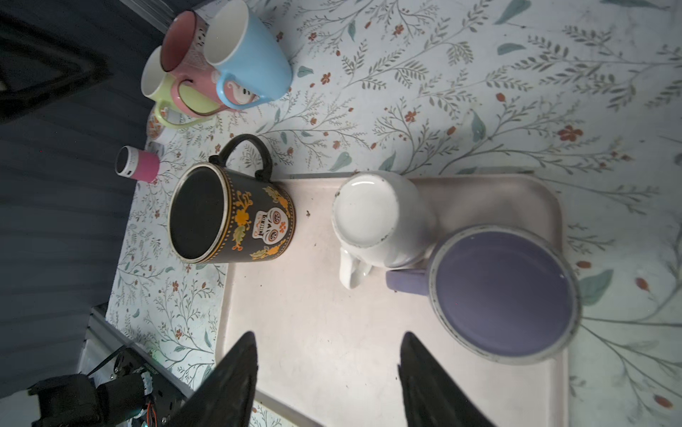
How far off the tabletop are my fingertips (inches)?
7.0 in

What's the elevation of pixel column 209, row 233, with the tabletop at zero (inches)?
4.5 in

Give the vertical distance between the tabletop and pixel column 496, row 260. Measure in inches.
3.5 in

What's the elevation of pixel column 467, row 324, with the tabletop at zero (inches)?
3.5 in

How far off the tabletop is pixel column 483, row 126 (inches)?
0.0 in

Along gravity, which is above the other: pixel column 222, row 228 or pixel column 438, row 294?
pixel column 222, row 228

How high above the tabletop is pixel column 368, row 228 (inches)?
4.1 in

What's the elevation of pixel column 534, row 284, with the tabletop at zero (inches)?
3.5 in

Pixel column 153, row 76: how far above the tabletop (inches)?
3.6 in

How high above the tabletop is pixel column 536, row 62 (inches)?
0.0 in

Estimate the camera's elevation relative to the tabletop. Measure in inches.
10.5 in

